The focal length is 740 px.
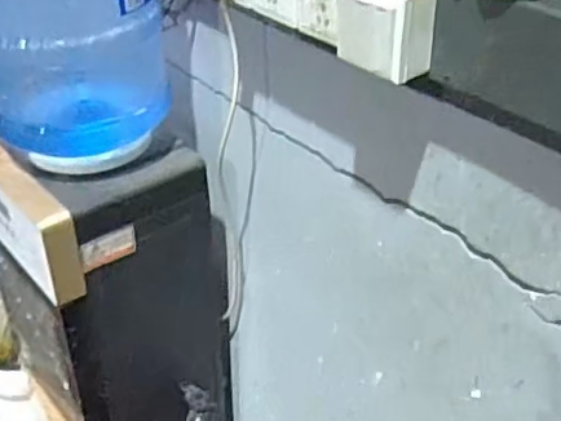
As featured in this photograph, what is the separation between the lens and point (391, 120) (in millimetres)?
838

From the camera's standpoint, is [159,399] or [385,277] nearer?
[385,277]

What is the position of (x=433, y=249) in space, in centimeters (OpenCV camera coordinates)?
(17.7, 4.5, 86.2)

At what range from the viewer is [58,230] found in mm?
1006

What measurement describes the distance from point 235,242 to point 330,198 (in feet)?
1.01

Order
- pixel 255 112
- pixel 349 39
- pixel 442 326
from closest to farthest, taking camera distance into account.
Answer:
1. pixel 349 39
2. pixel 442 326
3. pixel 255 112

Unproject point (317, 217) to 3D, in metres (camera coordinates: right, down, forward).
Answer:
(0.051, 0.010, 1.036)

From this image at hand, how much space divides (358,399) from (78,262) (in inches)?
18.09

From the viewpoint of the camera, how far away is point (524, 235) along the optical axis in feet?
2.46

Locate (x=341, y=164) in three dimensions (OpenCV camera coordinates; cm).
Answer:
(7.8, -5.9, 94.3)

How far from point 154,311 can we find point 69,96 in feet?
1.19

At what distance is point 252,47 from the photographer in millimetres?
1008

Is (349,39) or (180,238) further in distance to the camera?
(180,238)

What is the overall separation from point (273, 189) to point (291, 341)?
0.27 metres

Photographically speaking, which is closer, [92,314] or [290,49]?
[290,49]

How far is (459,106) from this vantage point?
74.5cm

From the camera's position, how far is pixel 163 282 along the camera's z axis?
114.3cm

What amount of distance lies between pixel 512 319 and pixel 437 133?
0.700 feet

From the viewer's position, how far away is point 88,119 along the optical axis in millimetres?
1019

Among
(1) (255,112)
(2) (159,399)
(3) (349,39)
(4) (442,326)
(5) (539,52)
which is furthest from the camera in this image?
(2) (159,399)

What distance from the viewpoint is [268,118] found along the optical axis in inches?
41.45

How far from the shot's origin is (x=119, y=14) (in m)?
0.95

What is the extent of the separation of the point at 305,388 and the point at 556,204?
0.65m
